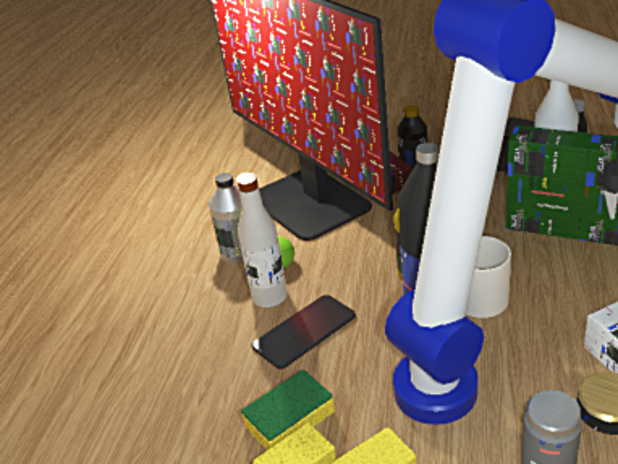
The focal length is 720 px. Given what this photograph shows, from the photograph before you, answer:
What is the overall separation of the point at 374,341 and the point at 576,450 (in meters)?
0.375

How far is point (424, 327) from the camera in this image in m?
0.913

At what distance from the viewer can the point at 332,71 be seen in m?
1.168

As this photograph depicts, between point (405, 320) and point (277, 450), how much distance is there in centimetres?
22.8

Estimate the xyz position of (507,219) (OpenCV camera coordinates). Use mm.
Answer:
(360, -23, 1291)

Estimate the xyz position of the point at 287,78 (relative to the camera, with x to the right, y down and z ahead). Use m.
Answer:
(-0.039, -0.276, 1.307)

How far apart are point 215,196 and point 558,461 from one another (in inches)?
28.06

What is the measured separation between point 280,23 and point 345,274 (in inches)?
17.52

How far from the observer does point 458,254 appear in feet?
2.810

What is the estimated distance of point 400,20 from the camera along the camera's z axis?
2269 mm

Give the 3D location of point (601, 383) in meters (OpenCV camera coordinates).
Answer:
(0.390, 0.205, 0.942)

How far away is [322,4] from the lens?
3.644ft

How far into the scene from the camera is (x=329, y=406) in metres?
0.999

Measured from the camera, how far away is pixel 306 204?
143.5cm

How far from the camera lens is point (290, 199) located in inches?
57.32

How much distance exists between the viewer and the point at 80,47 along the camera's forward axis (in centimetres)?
234.1
